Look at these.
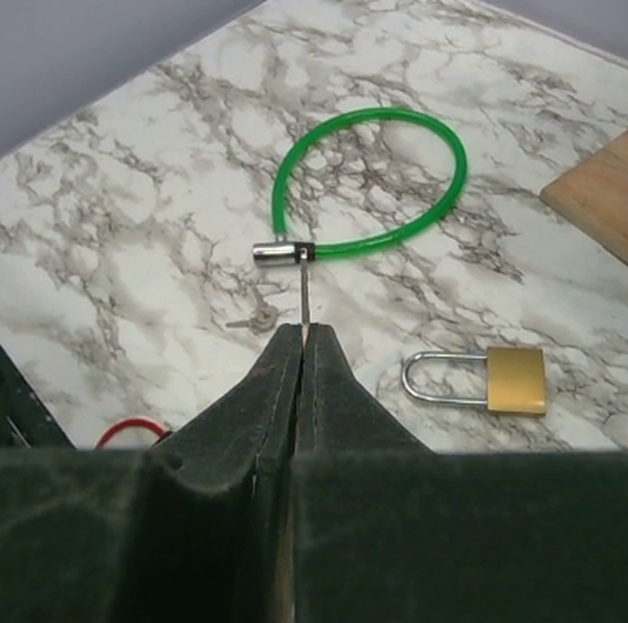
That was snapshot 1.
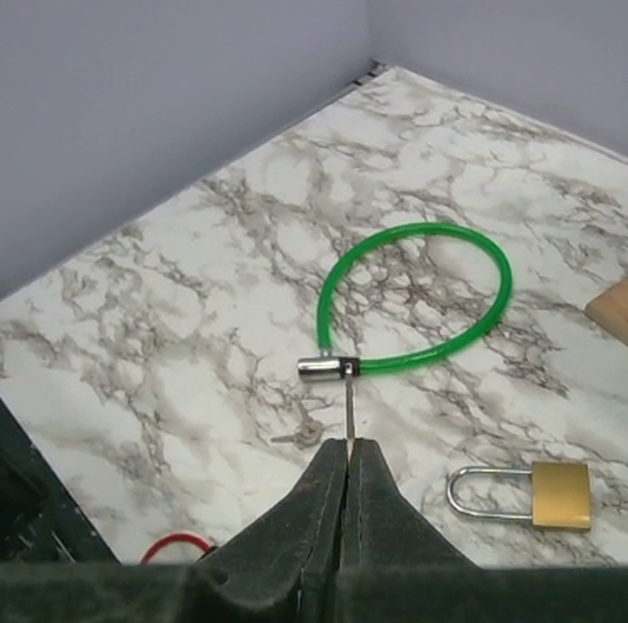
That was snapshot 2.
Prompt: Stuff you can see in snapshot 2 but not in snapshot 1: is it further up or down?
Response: up

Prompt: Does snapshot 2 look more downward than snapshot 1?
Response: no

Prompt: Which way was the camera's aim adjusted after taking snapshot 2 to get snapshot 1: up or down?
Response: down

